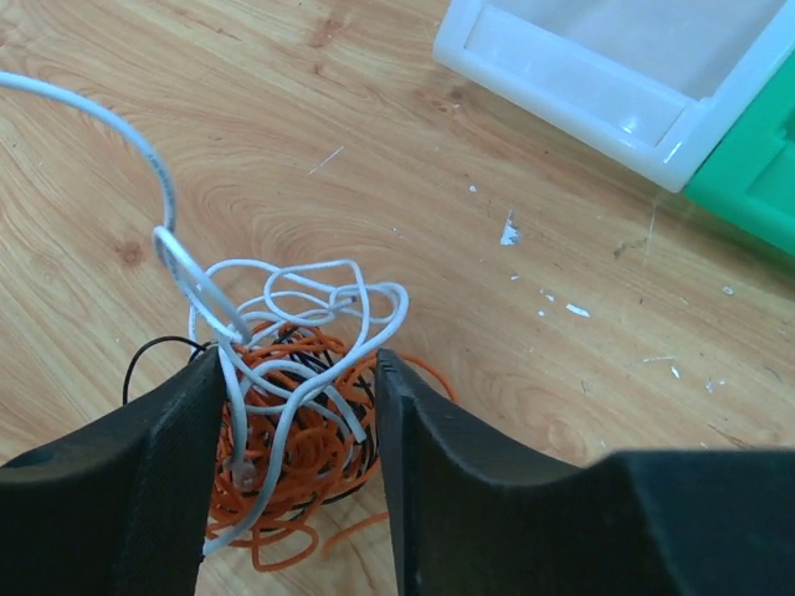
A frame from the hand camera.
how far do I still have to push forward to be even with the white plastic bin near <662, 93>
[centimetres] 9.5
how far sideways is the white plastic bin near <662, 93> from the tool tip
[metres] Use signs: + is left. -0.126
